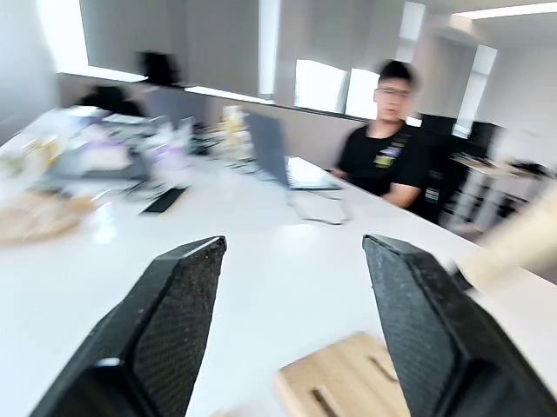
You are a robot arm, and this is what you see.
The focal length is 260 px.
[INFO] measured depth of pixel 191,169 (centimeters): 92.9
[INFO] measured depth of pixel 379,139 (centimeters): 130.4
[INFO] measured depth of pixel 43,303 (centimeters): 31.9
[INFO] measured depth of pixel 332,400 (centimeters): 25.2
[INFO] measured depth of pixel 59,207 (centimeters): 47.7
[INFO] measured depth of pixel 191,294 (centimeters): 7.4
